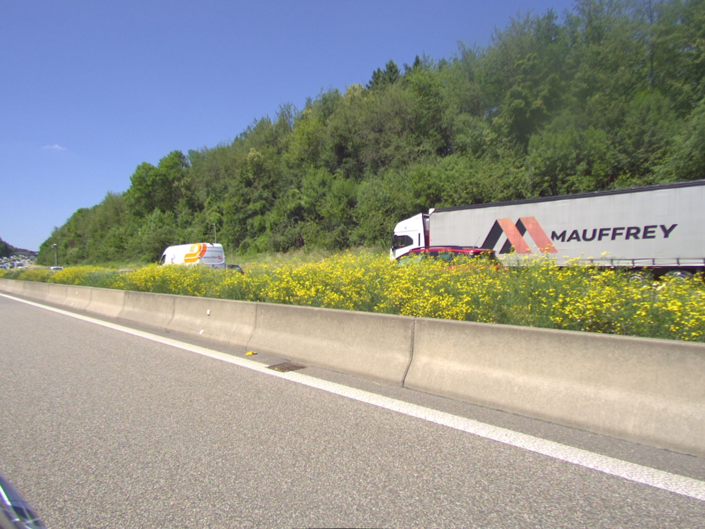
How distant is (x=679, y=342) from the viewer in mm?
3613

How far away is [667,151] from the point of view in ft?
96.4

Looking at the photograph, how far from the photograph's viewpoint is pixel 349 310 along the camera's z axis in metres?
6.36

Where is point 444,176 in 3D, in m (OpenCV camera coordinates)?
(7.18, -6.73, 34.63)

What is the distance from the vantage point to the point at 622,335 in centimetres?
391

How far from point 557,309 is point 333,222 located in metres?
40.1

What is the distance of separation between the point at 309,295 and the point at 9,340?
6866 millimetres

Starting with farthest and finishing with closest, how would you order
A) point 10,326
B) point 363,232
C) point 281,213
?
1. point 281,213
2. point 363,232
3. point 10,326

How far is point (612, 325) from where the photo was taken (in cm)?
460

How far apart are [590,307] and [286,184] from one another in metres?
58.7

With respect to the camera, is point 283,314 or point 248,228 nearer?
point 283,314

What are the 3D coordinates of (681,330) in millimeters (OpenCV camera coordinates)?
(2971, 581, 4036)

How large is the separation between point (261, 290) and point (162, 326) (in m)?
3.01

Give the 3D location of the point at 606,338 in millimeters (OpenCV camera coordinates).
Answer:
(2259, 644, 3968)

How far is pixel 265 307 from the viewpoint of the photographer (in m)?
7.72

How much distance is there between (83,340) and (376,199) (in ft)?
113

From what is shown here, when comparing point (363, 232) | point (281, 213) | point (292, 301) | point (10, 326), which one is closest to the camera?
point (292, 301)

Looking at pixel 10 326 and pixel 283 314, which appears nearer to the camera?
pixel 283 314

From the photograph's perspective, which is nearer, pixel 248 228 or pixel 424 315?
pixel 424 315

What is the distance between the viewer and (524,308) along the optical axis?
5.21m

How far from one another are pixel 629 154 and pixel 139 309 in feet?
101

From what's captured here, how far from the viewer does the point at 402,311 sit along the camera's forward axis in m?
6.15

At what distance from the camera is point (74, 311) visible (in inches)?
601
